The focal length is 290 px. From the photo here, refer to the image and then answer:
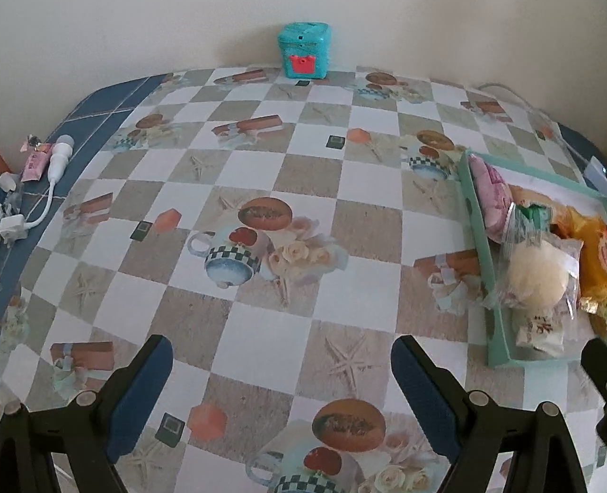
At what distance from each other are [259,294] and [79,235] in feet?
0.816

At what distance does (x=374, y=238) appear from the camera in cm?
25.9

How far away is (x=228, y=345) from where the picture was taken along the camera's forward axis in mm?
212

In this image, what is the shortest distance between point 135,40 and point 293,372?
2.305ft

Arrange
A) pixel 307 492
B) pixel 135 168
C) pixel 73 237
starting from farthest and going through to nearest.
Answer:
pixel 135 168 → pixel 73 237 → pixel 307 492

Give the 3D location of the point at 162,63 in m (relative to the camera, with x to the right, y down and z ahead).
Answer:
(-0.302, -0.413, 0.495)

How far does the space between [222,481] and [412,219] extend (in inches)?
11.03

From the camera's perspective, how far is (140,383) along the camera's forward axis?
0.247 feet

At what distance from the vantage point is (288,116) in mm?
369

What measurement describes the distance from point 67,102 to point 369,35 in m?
0.832

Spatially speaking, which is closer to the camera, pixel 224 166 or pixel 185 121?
pixel 224 166

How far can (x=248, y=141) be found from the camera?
34.4cm

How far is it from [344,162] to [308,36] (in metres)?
0.237

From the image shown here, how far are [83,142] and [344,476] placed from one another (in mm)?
612

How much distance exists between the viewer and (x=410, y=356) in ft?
0.311

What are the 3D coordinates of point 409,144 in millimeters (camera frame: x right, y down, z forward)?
(133, -127, 330)

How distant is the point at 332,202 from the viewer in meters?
0.284

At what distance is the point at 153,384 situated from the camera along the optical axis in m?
0.084

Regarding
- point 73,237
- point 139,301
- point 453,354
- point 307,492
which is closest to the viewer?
point 307,492

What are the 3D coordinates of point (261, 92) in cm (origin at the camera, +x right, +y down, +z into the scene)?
(-6.2, -24.7, 41.5)

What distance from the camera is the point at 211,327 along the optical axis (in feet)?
0.722

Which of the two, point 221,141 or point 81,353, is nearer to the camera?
point 81,353

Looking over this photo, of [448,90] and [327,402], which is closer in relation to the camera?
[327,402]
